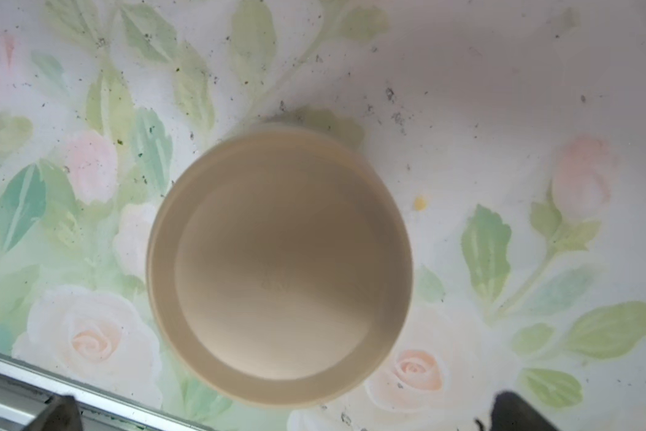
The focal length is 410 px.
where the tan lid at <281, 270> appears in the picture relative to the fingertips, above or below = above
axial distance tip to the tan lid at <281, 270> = 0.04 metres
